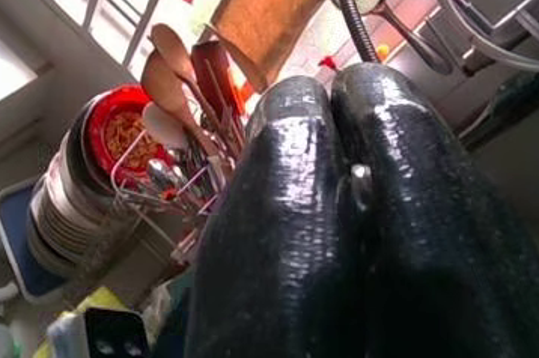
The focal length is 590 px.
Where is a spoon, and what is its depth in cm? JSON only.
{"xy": [160, 81], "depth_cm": 81.2}
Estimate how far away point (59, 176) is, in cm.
91.8
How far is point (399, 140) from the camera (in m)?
0.068
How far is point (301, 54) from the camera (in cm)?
78.4
